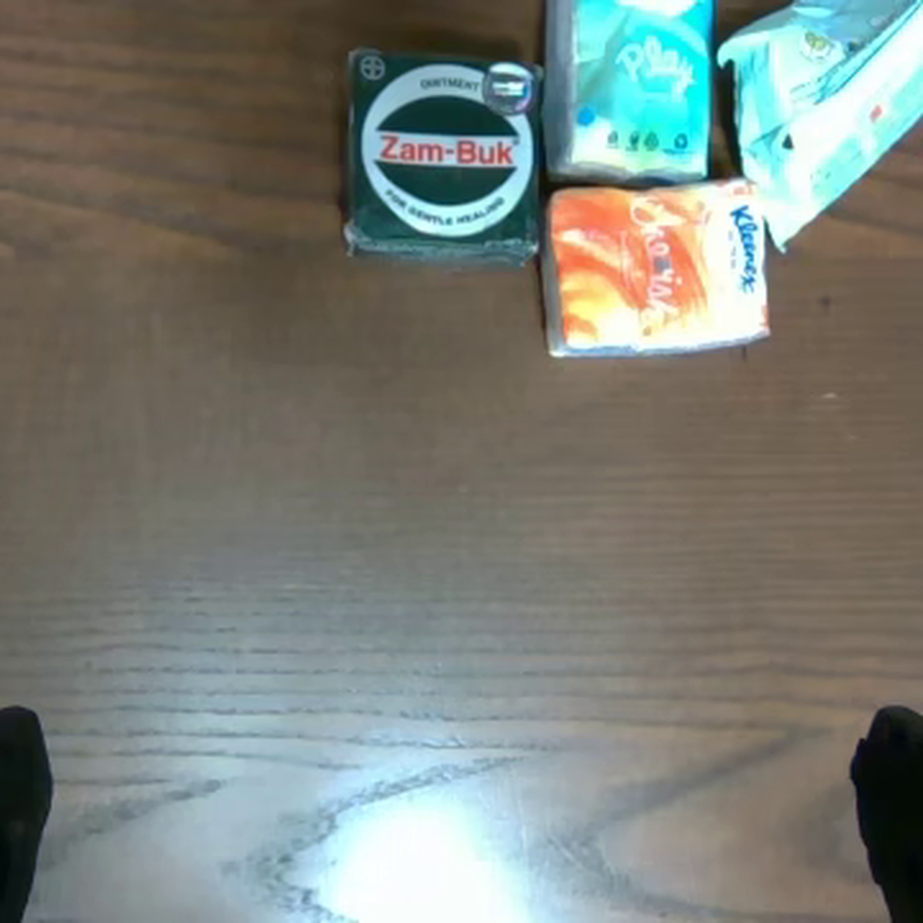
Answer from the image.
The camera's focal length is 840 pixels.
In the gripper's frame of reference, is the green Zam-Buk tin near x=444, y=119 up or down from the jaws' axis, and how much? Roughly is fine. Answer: The up/down offset of the green Zam-Buk tin near x=444, y=119 from the tool axis, in the gripper's own frame, is 5 cm up.
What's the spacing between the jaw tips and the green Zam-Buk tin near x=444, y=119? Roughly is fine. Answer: The green Zam-Buk tin lies roughly 23 cm from the fingertips.
